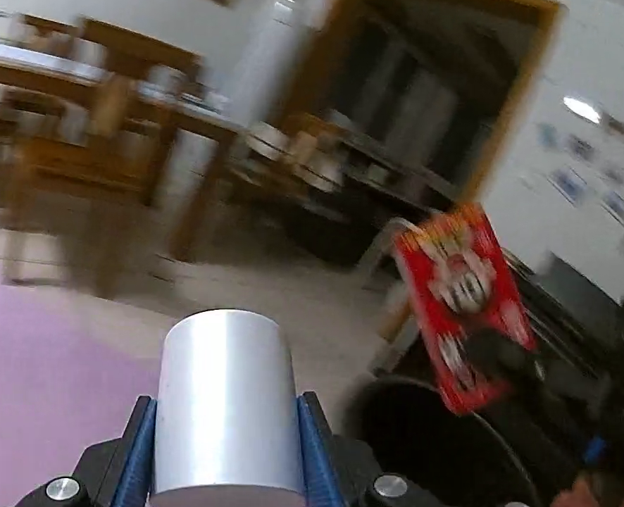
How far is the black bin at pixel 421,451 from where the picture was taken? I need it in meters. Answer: About 0.54 m
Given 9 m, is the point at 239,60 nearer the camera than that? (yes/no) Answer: Yes
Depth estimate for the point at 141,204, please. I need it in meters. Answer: About 2.80 m
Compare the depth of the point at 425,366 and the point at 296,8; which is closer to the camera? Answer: The point at 425,366
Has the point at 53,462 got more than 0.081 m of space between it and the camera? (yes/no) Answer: Yes
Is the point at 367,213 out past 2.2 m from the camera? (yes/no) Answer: Yes
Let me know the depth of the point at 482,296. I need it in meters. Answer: About 0.21 m
